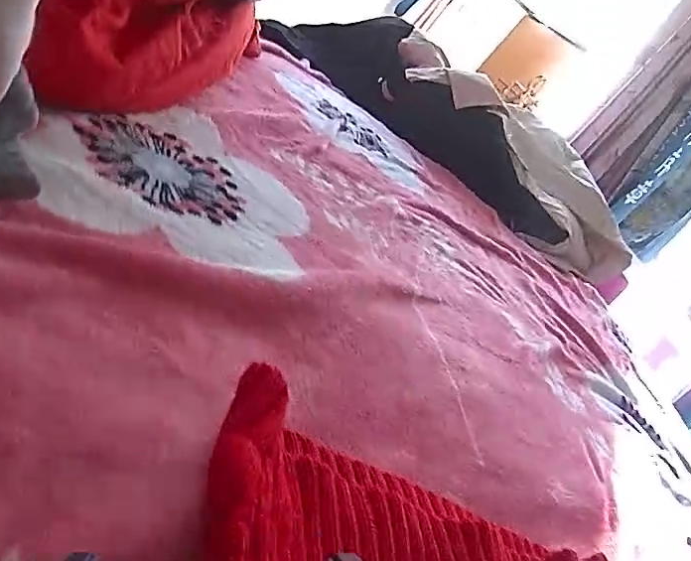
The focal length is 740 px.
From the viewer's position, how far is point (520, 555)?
0.324 metres

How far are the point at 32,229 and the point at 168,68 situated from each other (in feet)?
0.697

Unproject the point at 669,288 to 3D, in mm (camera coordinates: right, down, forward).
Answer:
(973, -7, 2073)

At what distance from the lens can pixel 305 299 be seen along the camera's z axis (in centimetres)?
38.9

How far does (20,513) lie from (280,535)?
8.2 cm

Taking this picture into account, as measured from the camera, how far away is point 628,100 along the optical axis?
2222mm

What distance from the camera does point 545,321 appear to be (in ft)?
2.493

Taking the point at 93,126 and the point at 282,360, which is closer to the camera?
the point at 282,360

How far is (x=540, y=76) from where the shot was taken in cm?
323.5

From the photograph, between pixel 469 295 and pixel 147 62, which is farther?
pixel 469 295

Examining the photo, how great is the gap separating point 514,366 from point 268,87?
362 millimetres

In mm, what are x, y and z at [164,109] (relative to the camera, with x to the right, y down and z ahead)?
(-124, -123, 506)

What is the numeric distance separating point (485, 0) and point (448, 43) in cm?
29.4

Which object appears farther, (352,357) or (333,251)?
(333,251)

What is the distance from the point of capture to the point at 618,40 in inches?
88.09

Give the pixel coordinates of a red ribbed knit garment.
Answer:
(371, 554)

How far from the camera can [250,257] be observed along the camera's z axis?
39.6cm

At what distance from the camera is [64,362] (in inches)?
9.40
